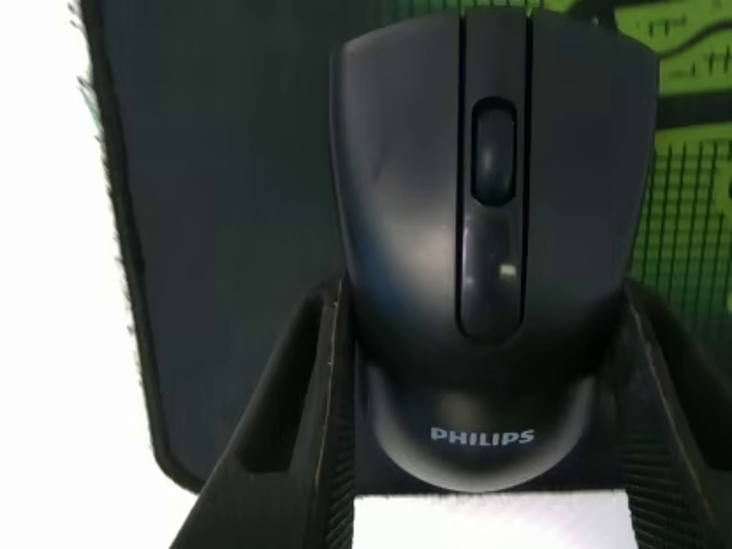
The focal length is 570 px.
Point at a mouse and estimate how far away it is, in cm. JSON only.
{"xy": [495, 99], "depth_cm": 9.0}
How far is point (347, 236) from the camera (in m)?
0.106
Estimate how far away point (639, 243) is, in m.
0.143
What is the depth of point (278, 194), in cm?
13.7
